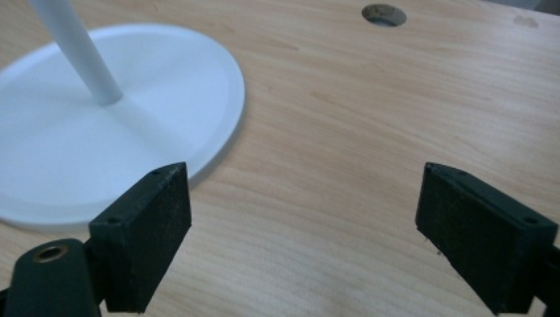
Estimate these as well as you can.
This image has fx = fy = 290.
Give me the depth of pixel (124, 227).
0.063 m.
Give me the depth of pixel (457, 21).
0.313 m.
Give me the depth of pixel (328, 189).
0.190 m.
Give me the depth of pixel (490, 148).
0.212 m.
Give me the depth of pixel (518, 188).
0.193 m.
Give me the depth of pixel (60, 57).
0.250 m.
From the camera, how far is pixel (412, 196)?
0.189 m.
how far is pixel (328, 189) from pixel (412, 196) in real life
0.056 m.
